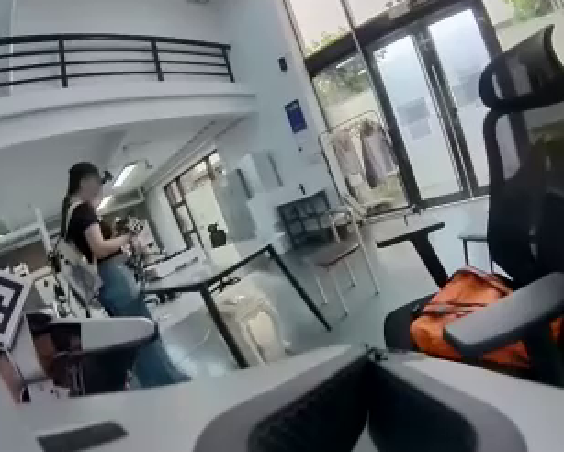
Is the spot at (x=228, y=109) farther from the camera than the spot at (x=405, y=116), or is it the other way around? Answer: It's the spot at (x=228, y=109).
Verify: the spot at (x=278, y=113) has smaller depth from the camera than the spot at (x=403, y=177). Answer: No
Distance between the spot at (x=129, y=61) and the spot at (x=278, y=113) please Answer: Around 2.06m.
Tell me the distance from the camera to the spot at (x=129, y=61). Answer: About 3.17m.
